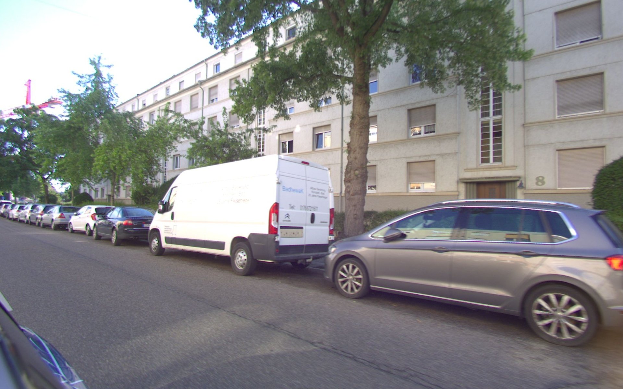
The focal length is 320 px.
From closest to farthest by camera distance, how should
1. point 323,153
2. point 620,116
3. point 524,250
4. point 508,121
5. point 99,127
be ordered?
1. point 524,250
2. point 620,116
3. point 508,121
4. point 323,153
5. point 99,127

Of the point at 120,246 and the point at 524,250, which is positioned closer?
the point at 524,250

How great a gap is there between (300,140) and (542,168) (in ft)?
48.9

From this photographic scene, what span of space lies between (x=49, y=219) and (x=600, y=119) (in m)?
28.1

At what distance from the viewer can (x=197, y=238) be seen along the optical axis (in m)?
7.81

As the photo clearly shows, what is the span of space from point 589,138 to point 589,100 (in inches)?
63.0

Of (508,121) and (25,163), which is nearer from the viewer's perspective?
(508,121)

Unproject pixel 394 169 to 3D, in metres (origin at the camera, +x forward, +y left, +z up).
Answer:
(18.97, -5.13, 1.40)

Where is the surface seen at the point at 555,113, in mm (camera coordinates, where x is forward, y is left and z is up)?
(14098, -10833, 3390)

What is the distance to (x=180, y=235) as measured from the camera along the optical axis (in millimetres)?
8335

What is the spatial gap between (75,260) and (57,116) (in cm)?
2488

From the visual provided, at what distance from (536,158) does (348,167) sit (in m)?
9.45

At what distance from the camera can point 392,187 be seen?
750 inches

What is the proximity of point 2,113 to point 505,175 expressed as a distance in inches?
2119

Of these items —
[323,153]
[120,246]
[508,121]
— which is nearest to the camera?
[120,246]

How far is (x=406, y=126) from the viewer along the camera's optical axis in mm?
18595

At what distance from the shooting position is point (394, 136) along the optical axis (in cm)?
1904

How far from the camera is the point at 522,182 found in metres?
14.8

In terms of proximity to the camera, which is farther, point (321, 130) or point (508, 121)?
point (321, 130)

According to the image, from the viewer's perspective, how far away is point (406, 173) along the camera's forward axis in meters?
18.5

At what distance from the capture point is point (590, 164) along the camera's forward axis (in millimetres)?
13406

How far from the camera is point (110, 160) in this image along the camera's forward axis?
23.0m

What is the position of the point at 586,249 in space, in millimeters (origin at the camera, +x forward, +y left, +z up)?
(3399, -2943, -575)
